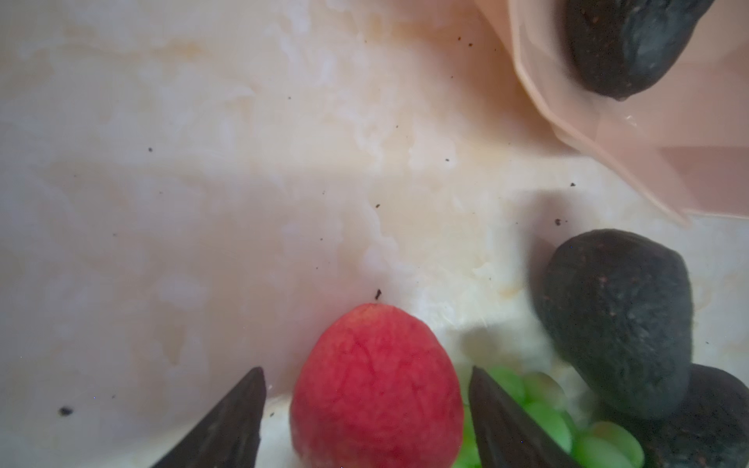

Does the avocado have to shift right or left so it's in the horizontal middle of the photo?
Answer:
left
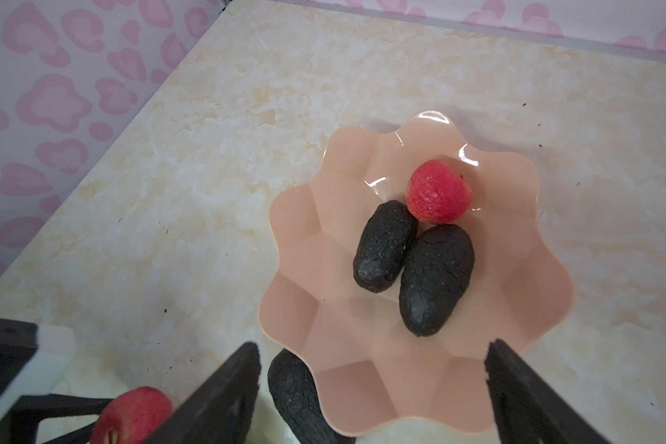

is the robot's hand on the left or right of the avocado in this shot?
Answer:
left
